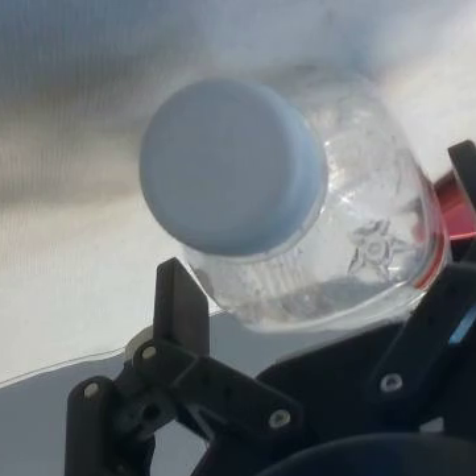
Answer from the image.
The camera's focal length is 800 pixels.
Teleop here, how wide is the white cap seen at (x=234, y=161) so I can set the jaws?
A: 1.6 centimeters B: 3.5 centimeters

B

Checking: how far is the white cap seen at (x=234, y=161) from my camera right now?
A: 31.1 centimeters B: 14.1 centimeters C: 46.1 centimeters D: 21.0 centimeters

B

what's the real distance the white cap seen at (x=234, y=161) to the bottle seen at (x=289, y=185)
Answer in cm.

1.1 centimeters.

